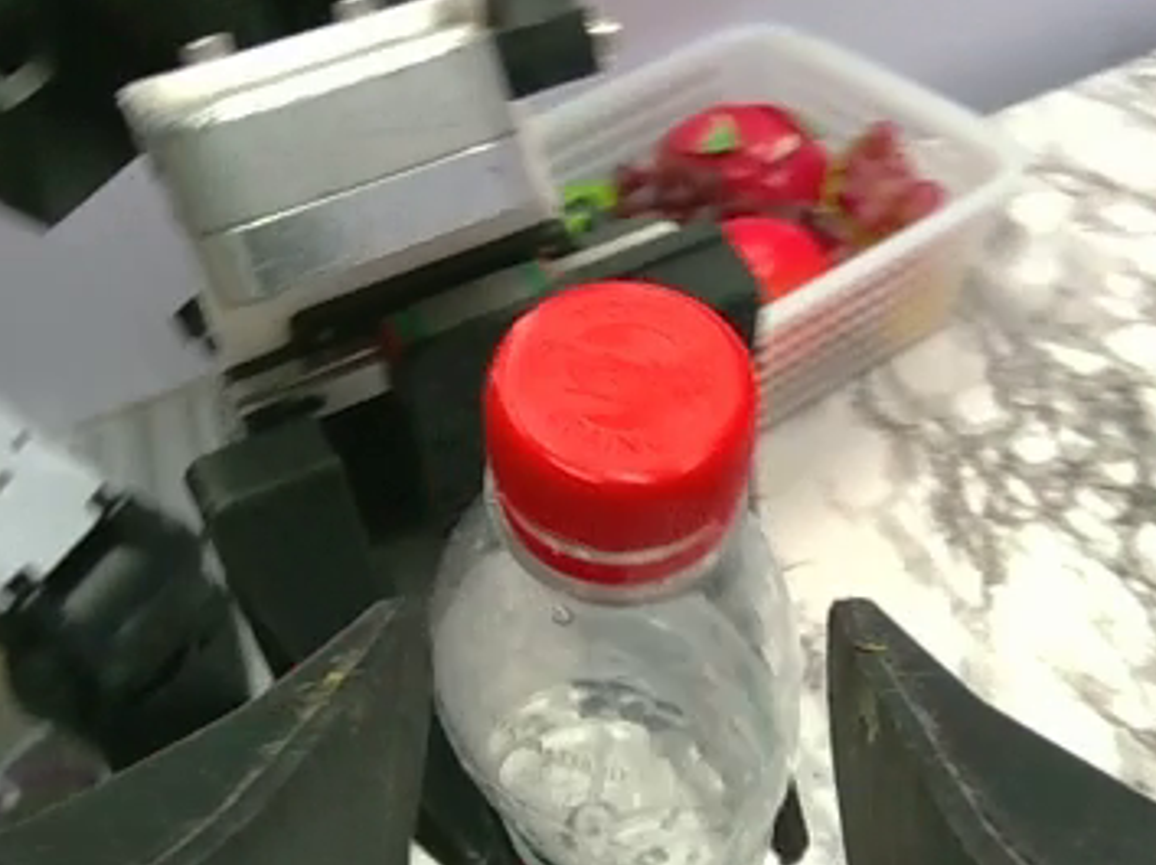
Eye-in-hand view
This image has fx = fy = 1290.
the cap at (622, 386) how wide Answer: About 2.9 centimeters
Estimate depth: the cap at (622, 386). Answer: About 14.1 centimeters
